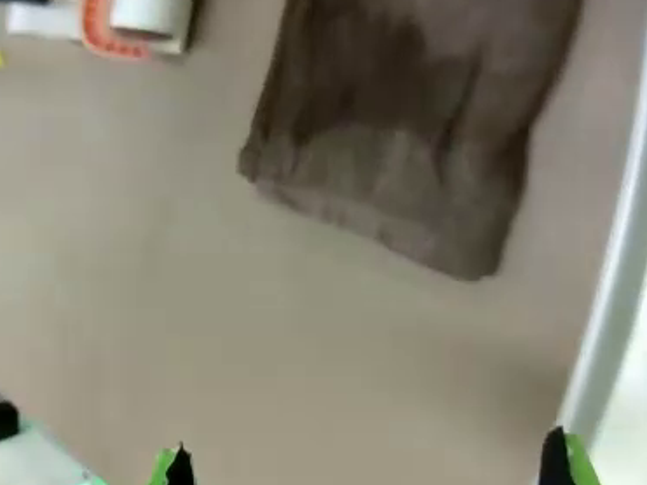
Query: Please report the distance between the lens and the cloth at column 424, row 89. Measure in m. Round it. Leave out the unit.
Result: 0.30
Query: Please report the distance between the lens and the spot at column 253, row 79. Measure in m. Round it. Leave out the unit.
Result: 0.37
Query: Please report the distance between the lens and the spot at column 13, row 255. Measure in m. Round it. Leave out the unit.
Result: 0.55
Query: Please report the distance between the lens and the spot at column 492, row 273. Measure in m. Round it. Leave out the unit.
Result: 0.29
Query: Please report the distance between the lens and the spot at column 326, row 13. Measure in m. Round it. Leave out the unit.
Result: 0.33
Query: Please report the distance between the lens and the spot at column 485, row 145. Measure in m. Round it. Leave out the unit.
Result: 0.28
